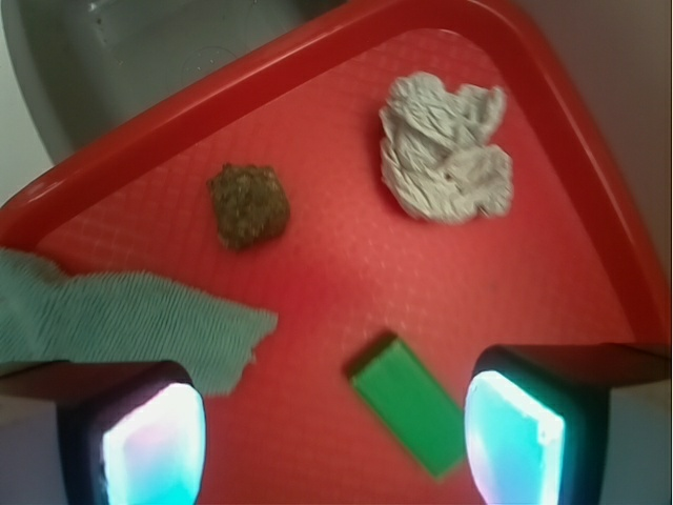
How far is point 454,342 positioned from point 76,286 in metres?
0.17

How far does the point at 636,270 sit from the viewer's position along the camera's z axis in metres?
0.16

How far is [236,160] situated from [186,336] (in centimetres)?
8.3

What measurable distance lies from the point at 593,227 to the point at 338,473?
17.9 cm

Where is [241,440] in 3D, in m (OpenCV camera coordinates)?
(-0.037, 0.086, 0.160)

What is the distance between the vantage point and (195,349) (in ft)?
0.50

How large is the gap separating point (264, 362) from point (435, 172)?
112 millimetres

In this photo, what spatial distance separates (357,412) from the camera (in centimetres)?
16.3

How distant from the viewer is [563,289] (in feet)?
0.56

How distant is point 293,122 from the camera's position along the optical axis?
163mm

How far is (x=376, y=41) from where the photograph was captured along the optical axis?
0.17 m

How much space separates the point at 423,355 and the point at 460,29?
0.535 feet

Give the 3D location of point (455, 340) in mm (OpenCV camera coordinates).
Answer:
(66, 40, 167)

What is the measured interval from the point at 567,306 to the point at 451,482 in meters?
0.11

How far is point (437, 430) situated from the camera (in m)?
0.15

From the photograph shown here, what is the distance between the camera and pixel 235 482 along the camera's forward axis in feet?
0.53

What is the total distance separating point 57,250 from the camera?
156mm

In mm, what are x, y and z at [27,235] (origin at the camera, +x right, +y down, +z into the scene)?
(-135, -10, 151)
